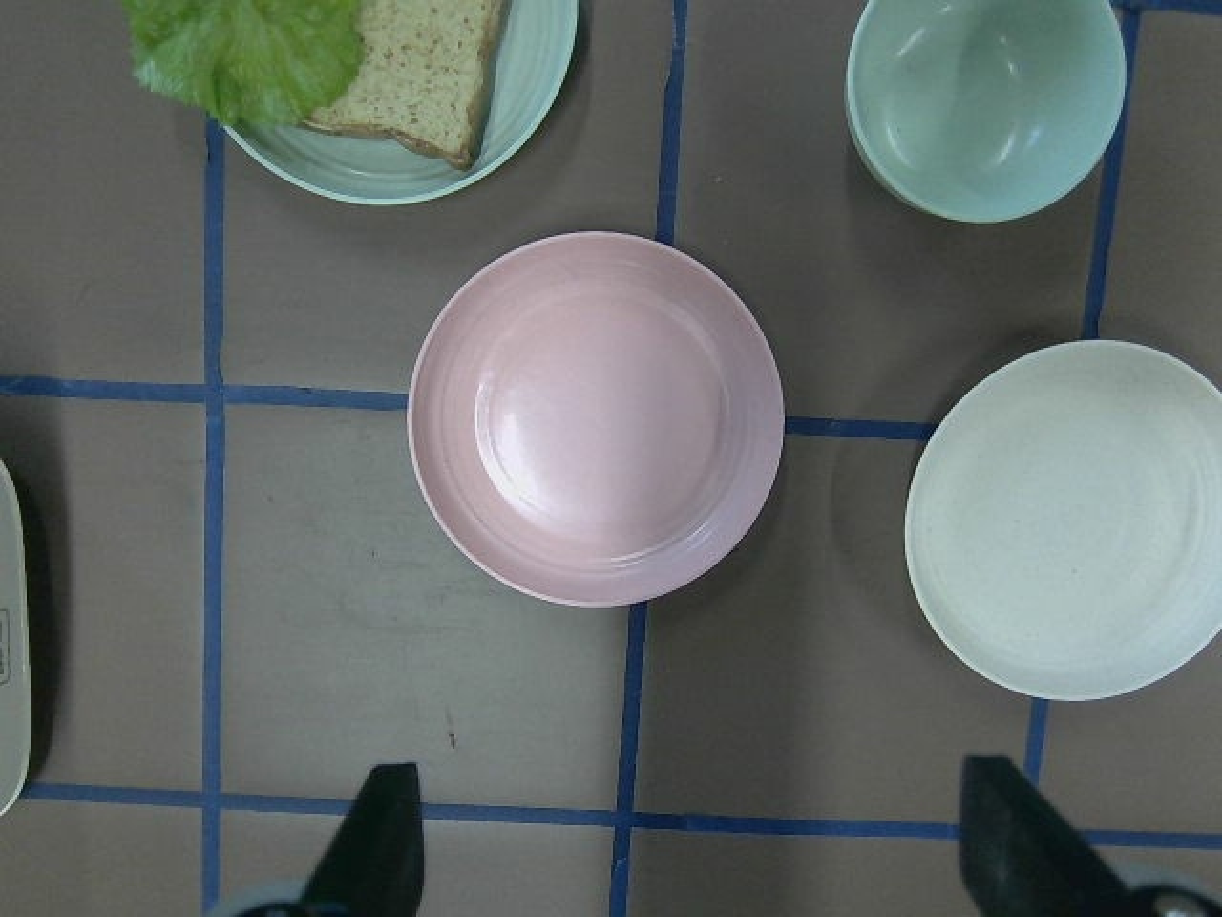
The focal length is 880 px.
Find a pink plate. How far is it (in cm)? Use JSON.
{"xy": [596, 415], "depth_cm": 49.1}
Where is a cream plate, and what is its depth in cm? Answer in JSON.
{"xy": [1062, 533], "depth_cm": 50.2}
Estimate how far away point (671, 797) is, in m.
0.52
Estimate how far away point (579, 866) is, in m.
0.53
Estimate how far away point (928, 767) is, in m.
0.52
